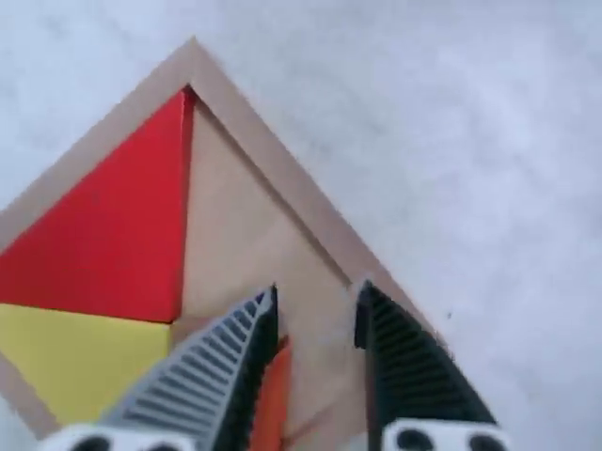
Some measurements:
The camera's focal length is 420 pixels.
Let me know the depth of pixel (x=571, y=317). The camera sees pixel (x=571, y=317) at a depth of 4.9 inches.
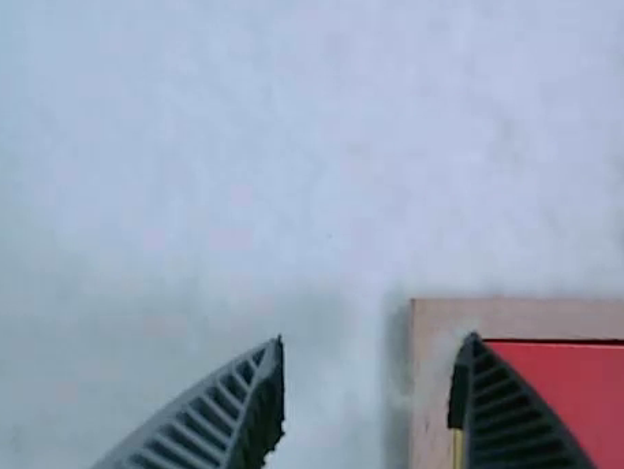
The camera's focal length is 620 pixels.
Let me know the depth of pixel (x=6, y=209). The camera sees pixel (x=6, y=209) at a depth of 6.3 inches.
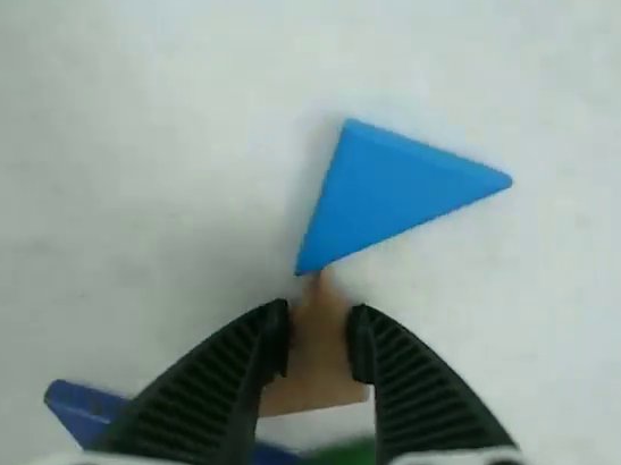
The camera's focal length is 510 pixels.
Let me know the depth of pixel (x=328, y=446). The camera sees pixel (x=328, y=446) at a depth of 5.4 inches.
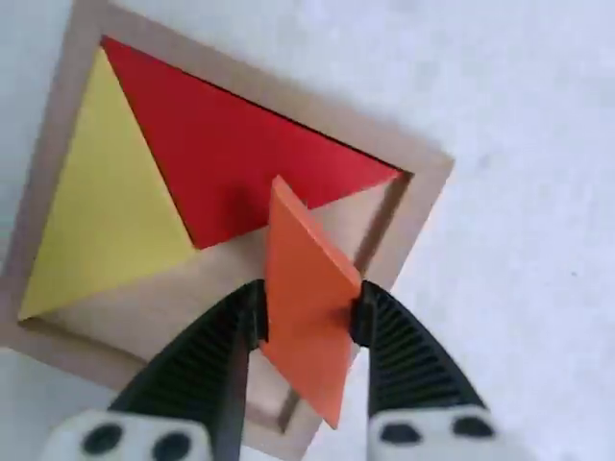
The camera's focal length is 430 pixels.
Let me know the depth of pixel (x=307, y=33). The camera sees pixel (x=307, y=33) at a depth of 5.2 inches.
